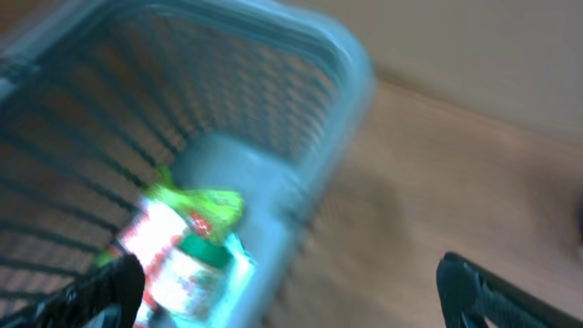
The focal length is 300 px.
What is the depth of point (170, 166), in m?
0.477
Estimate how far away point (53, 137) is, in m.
0.306
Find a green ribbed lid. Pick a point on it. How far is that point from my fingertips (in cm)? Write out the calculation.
Where the fingertips would meet: at (289, 269), depth ≈ 9.5 cm
Green ribbed lid: at (211, 253), depth ≈ 35.0 cm
Forward = object depth − fingertip depth = 35.0 − 9.5 = 25.5 cm
Right of the fingertips ≈ -9.5 cm
Down from the fingertips ≈ 7.1 cm
Total distance = √(forward² + right² + down²) = √(25.5² + (-9.5)² + 7.1²) = 28.1 cm
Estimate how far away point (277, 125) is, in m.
0.411
